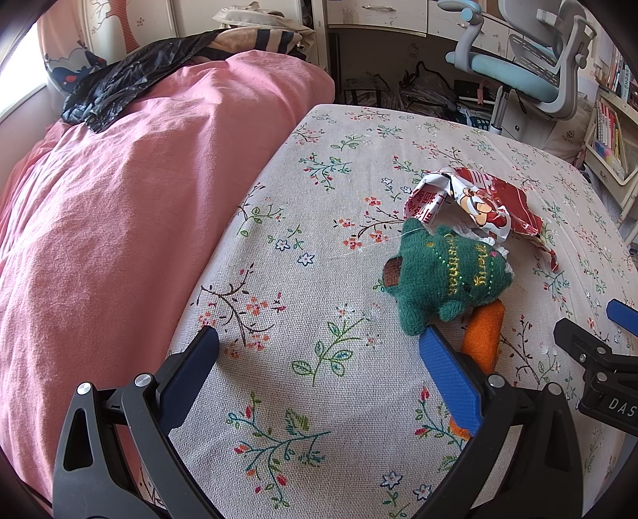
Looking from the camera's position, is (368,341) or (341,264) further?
(341,264)

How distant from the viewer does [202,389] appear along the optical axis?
0.097m

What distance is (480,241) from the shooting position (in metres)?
0.105

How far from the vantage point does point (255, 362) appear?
0.348 ft

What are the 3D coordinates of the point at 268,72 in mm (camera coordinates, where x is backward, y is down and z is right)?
(-312, -314, -76)

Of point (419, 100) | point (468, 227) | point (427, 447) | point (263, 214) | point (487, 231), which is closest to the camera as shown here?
point (427, 447)

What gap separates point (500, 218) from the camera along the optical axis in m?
0.096

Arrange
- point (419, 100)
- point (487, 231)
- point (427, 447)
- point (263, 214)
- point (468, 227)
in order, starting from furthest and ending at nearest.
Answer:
point (419, 100) → point (263, 214) → point (468, 227) → point (487, 231) → point (427, 447)

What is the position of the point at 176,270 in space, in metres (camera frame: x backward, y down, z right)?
(-0.134, 0.004, -0.085)

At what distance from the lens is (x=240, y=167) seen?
0.194m

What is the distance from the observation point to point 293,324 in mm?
118

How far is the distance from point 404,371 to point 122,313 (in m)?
0.147

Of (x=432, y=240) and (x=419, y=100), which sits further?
(x=419, y=100)

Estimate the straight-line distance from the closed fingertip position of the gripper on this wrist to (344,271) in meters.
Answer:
0.035

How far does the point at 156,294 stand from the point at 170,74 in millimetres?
454

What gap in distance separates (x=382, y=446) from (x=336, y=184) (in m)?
0.170

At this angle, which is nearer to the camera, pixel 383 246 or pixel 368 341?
pixel 368 341

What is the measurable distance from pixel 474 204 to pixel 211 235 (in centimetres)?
15.8

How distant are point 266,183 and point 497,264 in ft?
0.544

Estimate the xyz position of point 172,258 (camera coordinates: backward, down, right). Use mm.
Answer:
(-135, -3, -88)

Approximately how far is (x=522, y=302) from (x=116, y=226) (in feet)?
0.868

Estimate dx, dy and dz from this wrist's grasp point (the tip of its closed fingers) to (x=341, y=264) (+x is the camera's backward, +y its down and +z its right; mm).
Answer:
(-8, -34, 14)

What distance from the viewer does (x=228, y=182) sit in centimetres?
17.9

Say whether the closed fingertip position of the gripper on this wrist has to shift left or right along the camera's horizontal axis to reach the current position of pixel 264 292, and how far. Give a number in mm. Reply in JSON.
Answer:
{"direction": "left", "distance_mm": 27}

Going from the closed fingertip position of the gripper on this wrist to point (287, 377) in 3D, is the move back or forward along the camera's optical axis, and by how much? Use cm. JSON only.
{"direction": "back", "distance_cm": 2.8}

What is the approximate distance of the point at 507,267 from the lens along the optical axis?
9.5 centimetres

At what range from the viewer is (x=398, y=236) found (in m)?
0.150
